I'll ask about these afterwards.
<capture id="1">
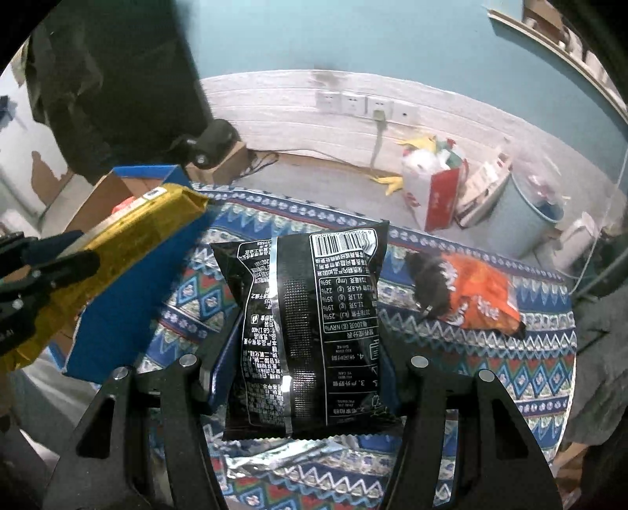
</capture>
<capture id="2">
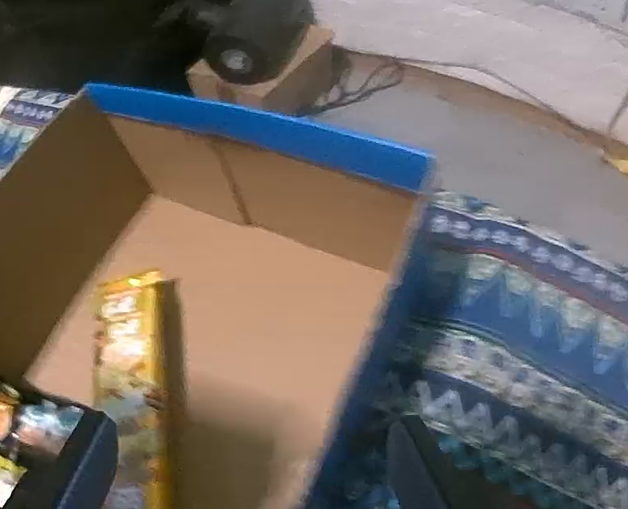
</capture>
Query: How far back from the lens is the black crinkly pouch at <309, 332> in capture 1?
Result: 3.6 inches
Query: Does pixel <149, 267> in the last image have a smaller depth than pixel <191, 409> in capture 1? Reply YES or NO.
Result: NO
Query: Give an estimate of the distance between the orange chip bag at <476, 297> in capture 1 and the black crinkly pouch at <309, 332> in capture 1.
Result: 9.2 inches
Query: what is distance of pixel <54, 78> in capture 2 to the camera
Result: 24.0 inches
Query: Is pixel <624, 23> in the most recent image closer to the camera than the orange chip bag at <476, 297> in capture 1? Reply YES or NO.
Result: NO
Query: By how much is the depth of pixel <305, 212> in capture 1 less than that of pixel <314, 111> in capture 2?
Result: 22.5 inches
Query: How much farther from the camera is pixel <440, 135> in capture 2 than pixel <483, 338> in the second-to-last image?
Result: 24.3 inches
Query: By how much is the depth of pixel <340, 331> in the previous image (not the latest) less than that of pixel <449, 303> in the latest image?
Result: 7.3 inches
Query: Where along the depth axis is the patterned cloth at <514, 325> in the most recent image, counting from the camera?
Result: 10.4 inches
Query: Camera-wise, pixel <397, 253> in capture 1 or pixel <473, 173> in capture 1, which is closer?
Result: pixel <397, 253> in capture 1
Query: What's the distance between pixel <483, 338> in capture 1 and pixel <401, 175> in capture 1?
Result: 29.6 inches
